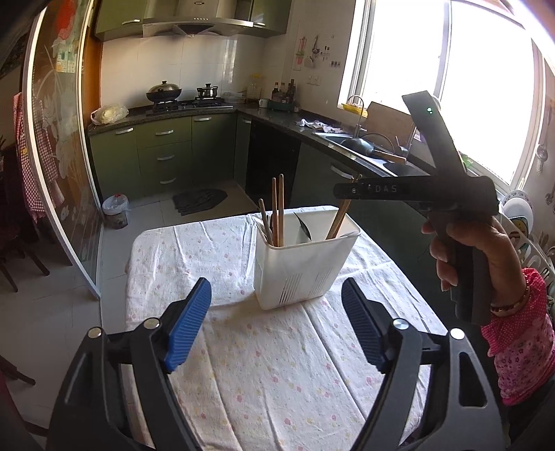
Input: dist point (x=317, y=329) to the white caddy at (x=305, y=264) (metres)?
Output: 0.13
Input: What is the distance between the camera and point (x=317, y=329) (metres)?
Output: 0.33
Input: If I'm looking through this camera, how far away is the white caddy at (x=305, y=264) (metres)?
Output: 0.29
